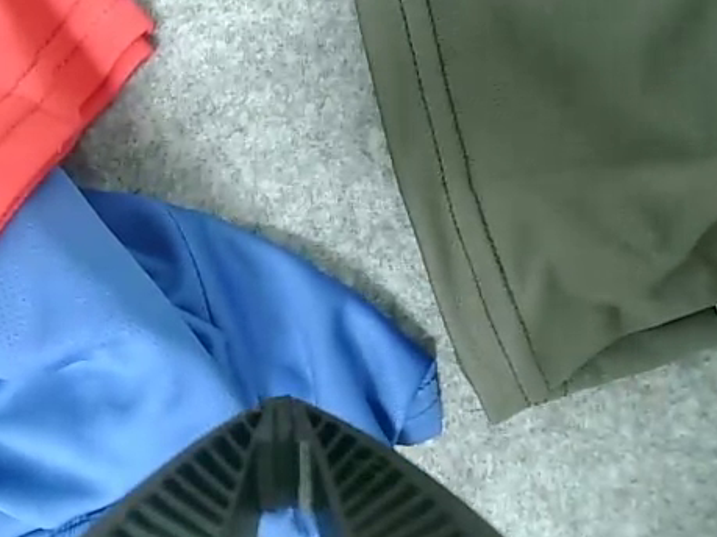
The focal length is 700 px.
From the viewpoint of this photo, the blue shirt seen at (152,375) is 16 centimetres away.
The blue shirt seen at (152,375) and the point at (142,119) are 8 centimetres apart.
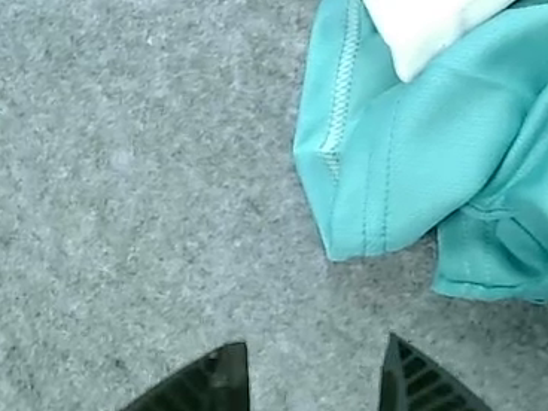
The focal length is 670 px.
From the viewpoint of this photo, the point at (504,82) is 19 centimetres away.
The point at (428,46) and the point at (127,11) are 13 centimetres apart.
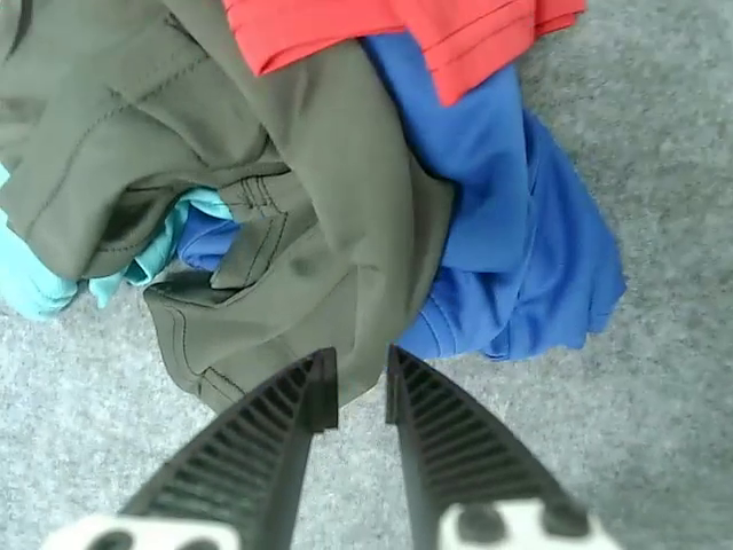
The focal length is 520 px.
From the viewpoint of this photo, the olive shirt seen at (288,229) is 21 centimetres away.
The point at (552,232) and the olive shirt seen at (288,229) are 11 centimetres apart.
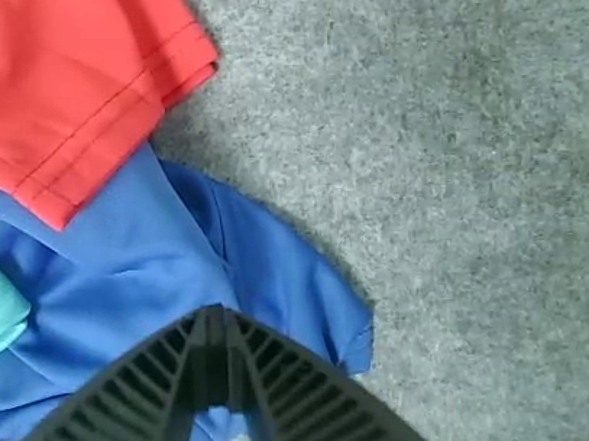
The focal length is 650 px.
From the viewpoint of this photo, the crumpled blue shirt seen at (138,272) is 24 centimetres away.
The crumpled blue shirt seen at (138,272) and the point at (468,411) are 14 centimetres apart.
